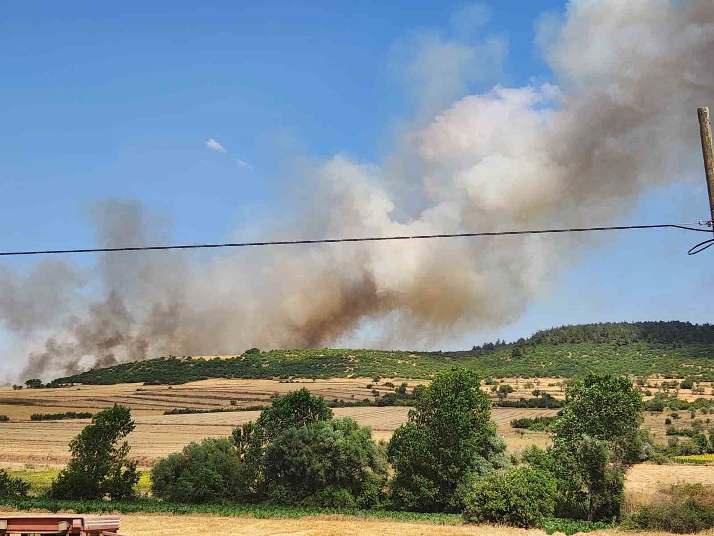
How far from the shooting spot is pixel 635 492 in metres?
57.2

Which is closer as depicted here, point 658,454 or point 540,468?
point 540,468

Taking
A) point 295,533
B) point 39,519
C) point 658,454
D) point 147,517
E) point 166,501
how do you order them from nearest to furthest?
point 39,519
point 295,533
point 147,517
point 166,501
point 658,454

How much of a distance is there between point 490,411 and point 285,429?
21.2 m

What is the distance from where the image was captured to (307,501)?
5659 cm

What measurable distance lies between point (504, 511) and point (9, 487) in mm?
46925

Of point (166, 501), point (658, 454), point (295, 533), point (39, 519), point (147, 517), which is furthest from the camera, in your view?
point (658, 454)

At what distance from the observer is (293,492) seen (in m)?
58.1

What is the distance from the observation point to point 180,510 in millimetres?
52281

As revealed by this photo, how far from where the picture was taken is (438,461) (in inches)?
2277

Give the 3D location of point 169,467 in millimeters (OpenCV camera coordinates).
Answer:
(-18206, 19422, 59250)

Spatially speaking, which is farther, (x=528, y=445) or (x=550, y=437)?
(x=528, y=445)

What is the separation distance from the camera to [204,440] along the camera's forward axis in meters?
62.8

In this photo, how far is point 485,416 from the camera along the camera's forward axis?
60.4m

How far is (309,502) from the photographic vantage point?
56.4 m

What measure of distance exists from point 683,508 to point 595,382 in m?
16.6

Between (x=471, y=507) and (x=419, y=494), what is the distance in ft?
32.0

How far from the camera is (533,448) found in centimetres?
5862

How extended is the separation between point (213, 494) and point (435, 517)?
21.9 metres

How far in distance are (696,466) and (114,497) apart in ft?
209

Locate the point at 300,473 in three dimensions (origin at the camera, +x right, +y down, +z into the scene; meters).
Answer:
(-5.36, 19.67, 58.31)

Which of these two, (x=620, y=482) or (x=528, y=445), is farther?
(x=528, y=445)

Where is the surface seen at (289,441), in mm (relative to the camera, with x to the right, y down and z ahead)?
(-6638, 17065, 59812)
